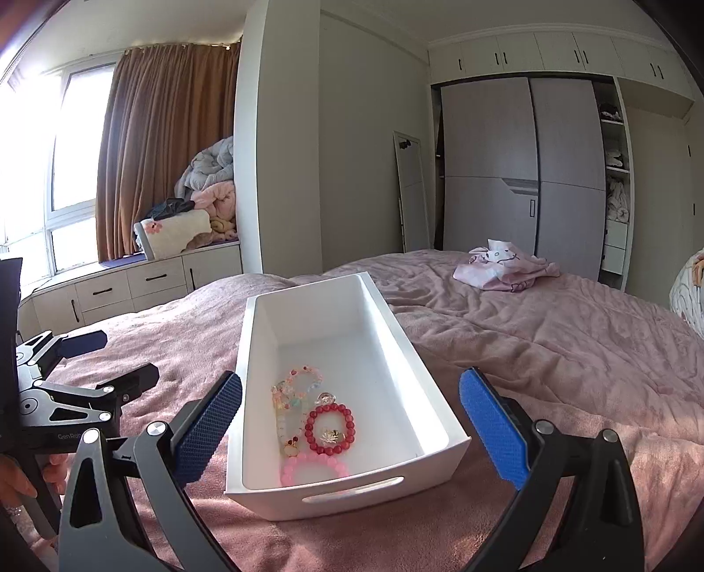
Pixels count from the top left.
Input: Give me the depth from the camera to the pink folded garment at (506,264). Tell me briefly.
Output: About 0.72 m from the camera.
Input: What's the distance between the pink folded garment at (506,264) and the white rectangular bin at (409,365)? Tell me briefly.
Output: Close to 0.66 m.
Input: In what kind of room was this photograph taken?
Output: The photograph was taken in a bedroom.
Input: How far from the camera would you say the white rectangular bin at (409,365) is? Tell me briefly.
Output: Depth: 0.24 m.
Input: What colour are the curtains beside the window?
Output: Brown
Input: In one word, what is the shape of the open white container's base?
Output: Rectangular
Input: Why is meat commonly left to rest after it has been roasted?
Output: Resting allows the juices to redistribute, so that less liquid is lost when the meat is carved.
